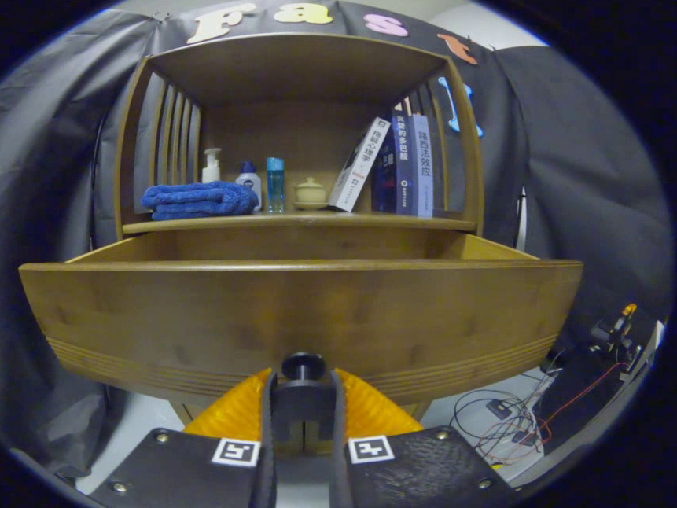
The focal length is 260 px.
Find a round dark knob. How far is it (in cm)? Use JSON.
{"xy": [310, 362], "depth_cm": 15.2}
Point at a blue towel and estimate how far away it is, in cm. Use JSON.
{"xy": [201, 199], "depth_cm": 35.5}
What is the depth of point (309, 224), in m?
0.32
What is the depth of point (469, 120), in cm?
27.5
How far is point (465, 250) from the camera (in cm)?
33.9
